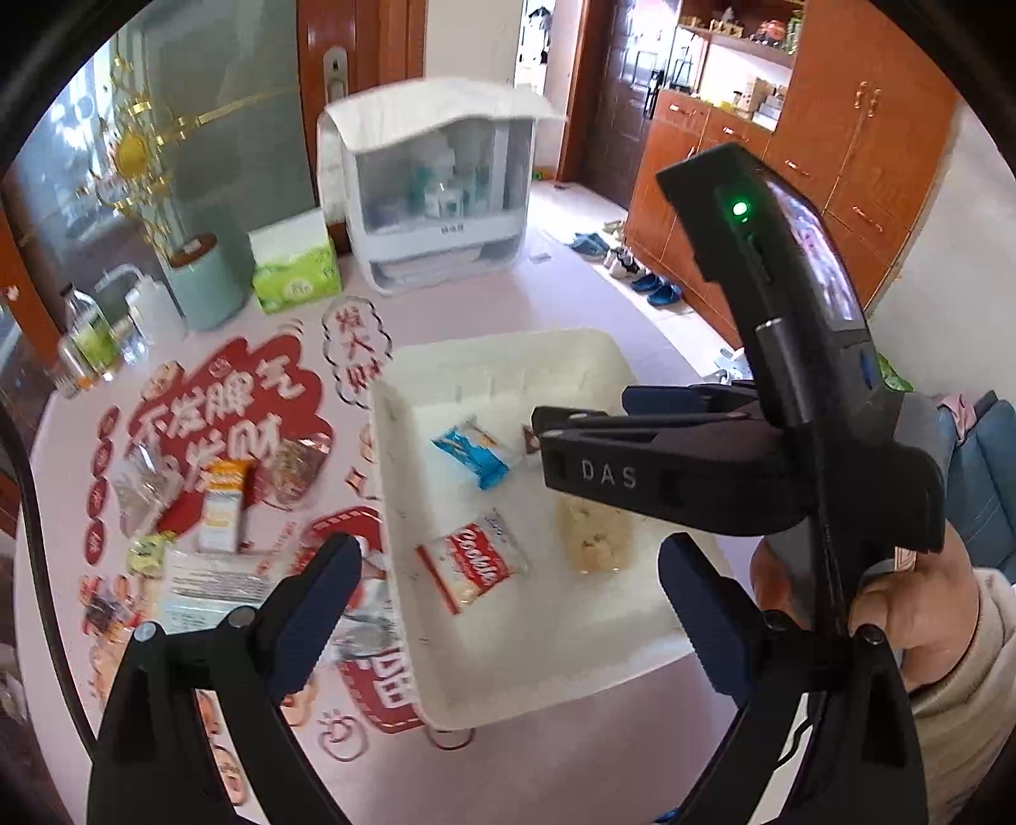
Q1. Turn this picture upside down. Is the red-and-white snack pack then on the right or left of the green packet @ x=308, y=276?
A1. left

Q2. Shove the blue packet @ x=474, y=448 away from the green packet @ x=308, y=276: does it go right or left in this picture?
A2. right

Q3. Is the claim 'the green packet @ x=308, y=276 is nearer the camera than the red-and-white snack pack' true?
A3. no

